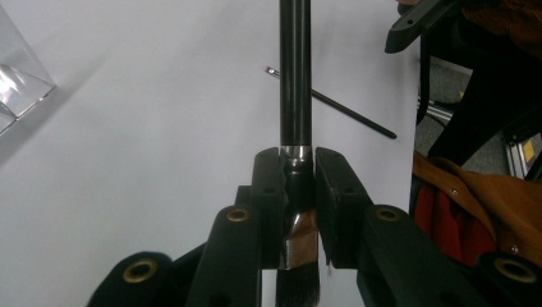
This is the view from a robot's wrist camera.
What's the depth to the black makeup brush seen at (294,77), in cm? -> 8.3
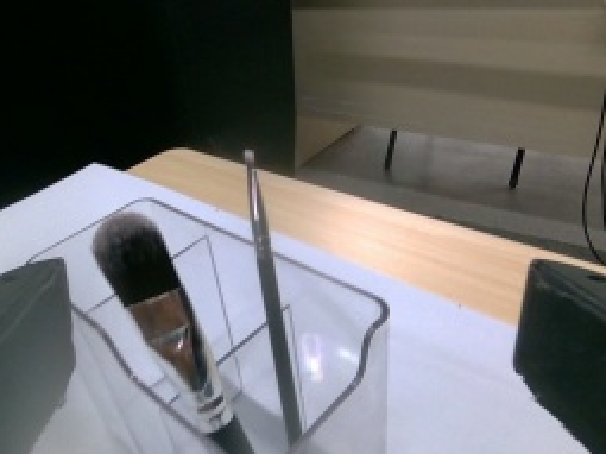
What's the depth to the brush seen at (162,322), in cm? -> 14.0
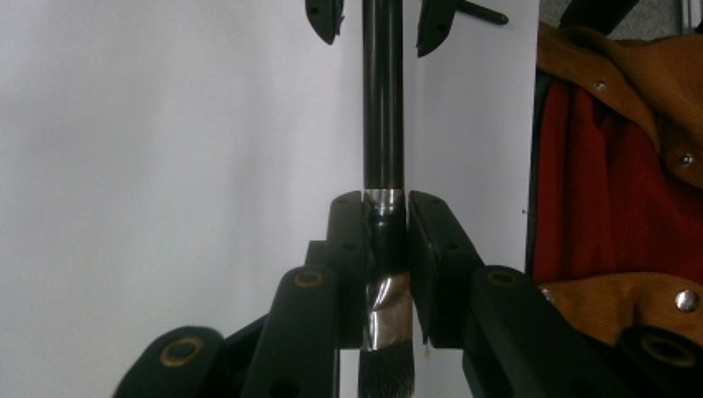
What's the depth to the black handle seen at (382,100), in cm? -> 8.7
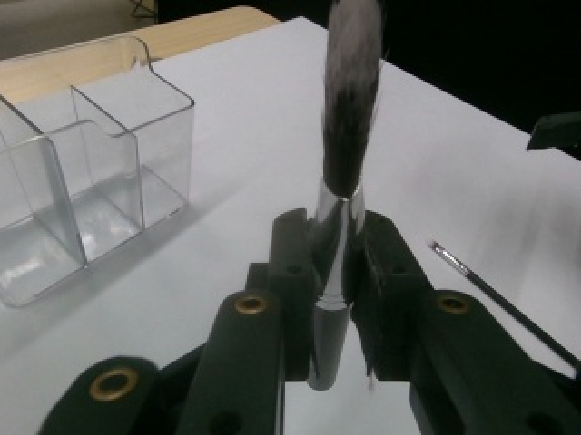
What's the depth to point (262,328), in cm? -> 6.4
